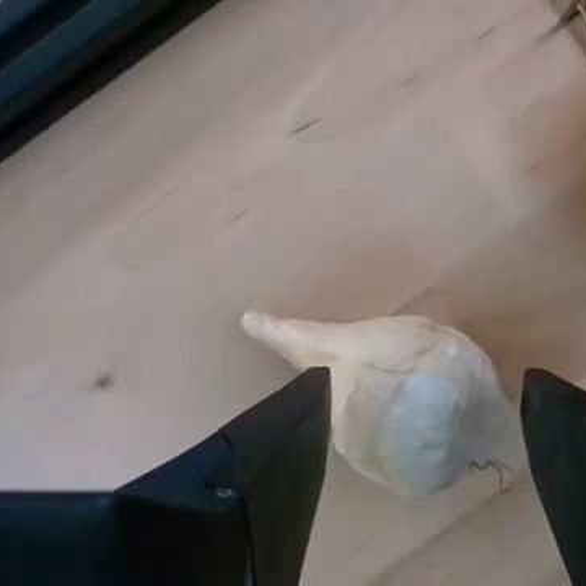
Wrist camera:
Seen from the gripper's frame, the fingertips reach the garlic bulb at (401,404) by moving 3 millimetres to the left, 2 millimetres down and 3 millimetres back.
